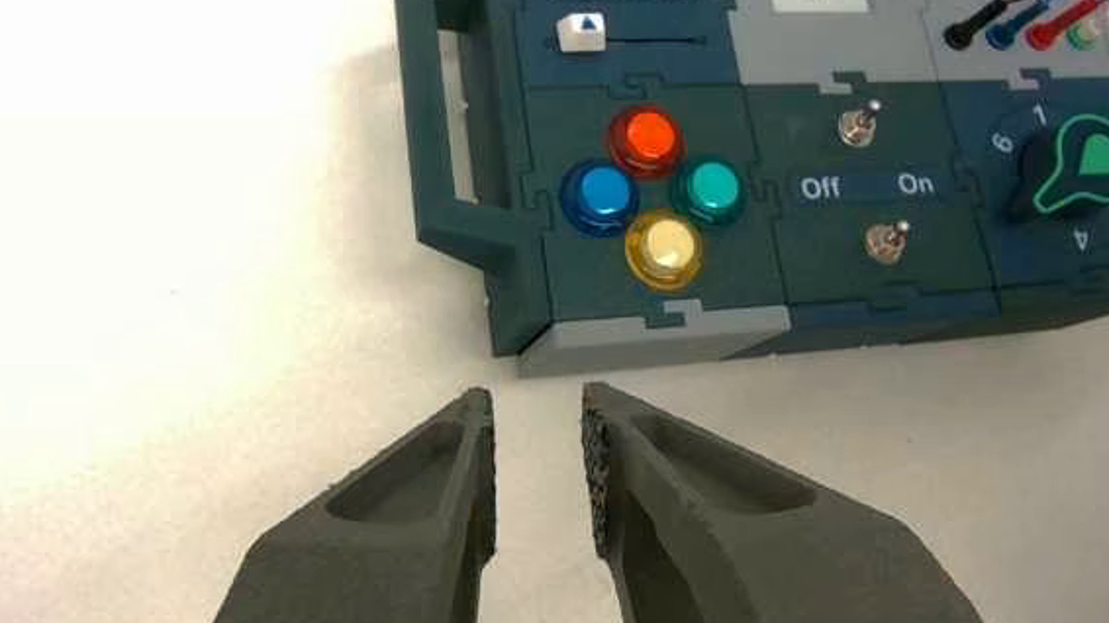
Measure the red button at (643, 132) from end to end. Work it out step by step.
True size: about 3.0 cm
Endpoints: (638, 106), (652, 177)
Size in the image = sqrt((652 - 638)^2 + (177 - 106)^2) = 72 px
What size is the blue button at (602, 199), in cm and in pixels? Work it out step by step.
True size: about 3.0 cm
Endpoints: (561, 199), (637, 199)
Size in the image = 637 - 561 = 76 px
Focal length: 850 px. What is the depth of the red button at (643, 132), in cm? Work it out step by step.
Distance = focal length * true size / size in the image = 850 * 3.0 / 72 = 35.4 cm
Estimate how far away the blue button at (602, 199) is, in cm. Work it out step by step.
Distance = focal length * true size / size in the image = 850 * 3.0 / 76 = 33.6 cm
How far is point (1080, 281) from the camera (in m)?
0.372
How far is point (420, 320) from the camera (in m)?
0.405
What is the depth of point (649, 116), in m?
0.350
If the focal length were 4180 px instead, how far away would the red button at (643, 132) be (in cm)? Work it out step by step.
Distance = focal length * true size / size in the image = 4180 * 3.0 / 72 = 174.2 cm
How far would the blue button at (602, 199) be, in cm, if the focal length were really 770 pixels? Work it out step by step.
Distance = focal length * true size / size in the image = 770 * 3.0 / 76 = 30.4 cm
